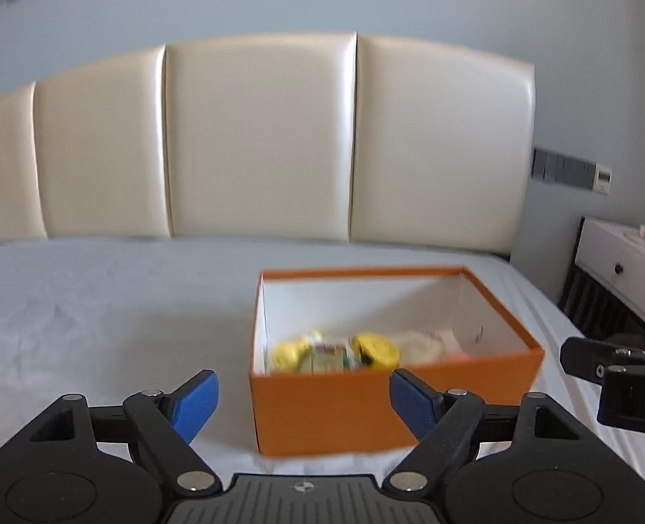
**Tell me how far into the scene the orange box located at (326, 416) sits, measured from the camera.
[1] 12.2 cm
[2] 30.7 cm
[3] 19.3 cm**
2

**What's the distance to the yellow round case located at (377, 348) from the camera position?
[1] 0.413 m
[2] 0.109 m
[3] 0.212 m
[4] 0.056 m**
1

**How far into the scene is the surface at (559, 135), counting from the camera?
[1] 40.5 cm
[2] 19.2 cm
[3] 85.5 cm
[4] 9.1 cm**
3

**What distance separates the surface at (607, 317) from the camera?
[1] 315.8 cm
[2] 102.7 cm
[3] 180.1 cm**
2

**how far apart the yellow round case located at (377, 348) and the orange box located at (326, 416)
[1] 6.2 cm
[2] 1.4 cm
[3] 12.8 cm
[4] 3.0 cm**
3

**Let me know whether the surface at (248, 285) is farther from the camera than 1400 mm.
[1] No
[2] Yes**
1

